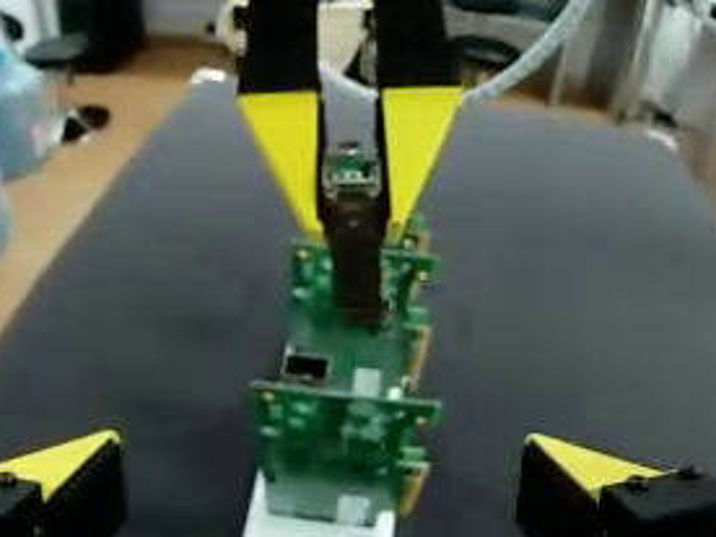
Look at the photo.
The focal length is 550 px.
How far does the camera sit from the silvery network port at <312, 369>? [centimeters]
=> Roughly 19.0 cm from the viewpoint.
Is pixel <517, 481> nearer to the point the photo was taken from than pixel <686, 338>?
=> Yes
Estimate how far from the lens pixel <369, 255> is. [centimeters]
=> It's 14.1 cm away.
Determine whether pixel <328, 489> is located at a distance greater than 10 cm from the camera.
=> Yes
